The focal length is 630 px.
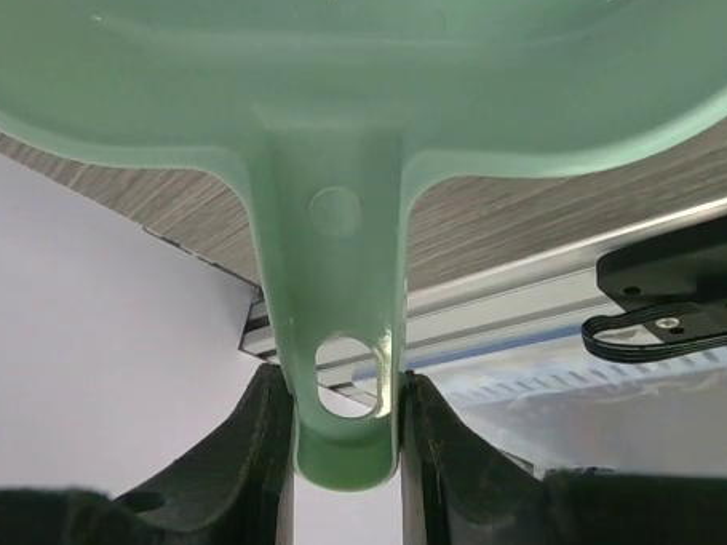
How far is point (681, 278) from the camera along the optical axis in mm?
234

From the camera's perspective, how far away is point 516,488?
0.076m

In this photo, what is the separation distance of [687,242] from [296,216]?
0.529 feet

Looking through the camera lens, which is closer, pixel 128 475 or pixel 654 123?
pixel 654 123

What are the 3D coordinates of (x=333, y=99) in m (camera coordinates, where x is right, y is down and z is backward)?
(-0.005, -0.029, -0.109)

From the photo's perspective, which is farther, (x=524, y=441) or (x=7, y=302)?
(x=524, y=441)

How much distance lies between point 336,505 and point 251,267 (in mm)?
195

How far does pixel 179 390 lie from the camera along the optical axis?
1.120 feet

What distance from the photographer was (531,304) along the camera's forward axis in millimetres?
271

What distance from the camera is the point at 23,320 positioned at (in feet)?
0.962

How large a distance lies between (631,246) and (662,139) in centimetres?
14.7

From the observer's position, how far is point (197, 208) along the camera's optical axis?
0.243m

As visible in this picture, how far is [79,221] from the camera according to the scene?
0.319m

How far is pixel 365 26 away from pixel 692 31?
0.056m

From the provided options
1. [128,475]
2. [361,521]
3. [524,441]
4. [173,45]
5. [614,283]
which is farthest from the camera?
[524,441]

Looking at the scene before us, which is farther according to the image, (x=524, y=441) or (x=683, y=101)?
(x=524, y=441)

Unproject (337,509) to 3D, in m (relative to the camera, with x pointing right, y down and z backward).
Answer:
(-0.016, 0.152, -0.397)

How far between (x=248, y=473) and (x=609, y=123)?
0.073 metres

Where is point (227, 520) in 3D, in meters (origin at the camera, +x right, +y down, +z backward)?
(-0.013, 0.024, -0.059)

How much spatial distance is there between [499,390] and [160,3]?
0.291m

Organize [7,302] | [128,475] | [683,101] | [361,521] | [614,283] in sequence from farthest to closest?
[361,521] > [128,475] > [7,302] > [614,283] > [683,101]

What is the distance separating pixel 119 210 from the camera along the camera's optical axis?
0.822 feet

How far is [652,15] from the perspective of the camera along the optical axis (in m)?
0.103
